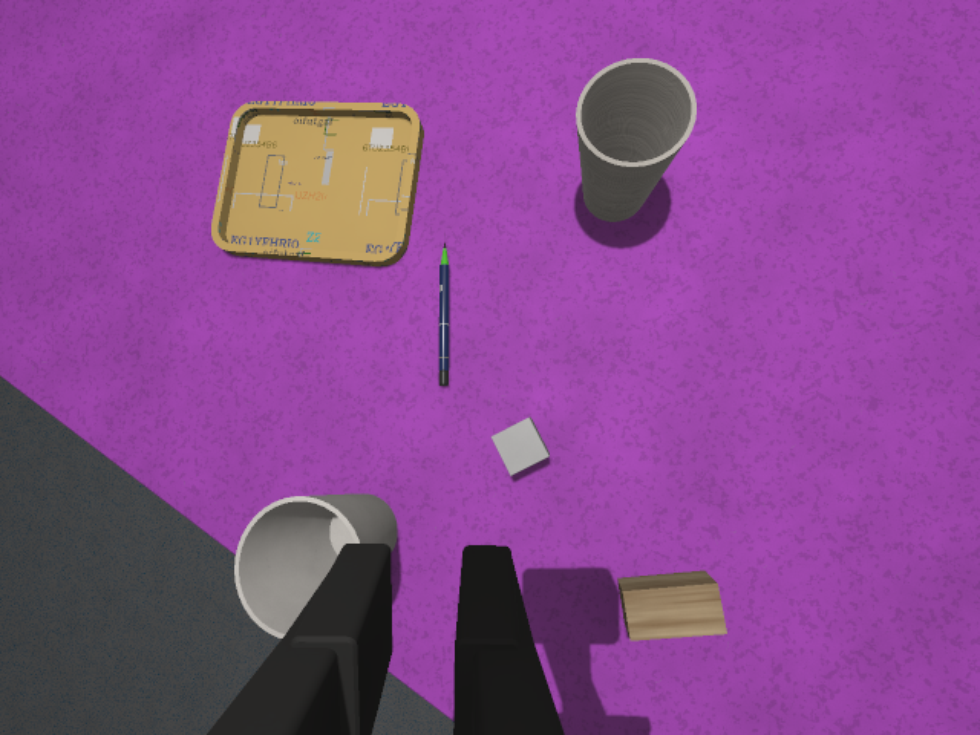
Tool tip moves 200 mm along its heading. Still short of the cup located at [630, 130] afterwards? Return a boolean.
true
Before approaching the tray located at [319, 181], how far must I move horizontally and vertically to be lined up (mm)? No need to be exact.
left: 138 mm and up: 154 mm
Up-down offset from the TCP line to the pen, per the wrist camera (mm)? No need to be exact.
up: 34 mm
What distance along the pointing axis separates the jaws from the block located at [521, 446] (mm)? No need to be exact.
239 mm
